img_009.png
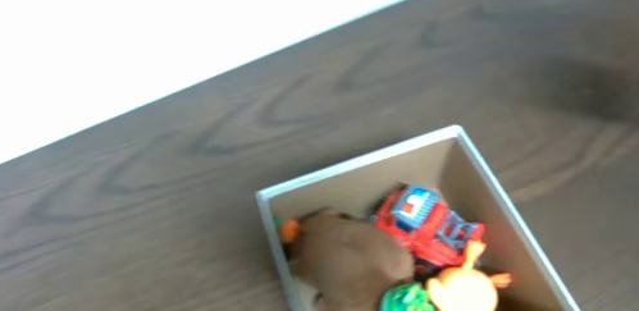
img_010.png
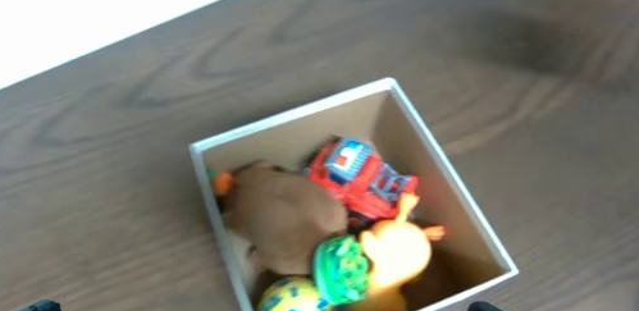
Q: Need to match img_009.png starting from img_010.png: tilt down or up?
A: up
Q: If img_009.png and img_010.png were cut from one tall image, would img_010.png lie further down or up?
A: down
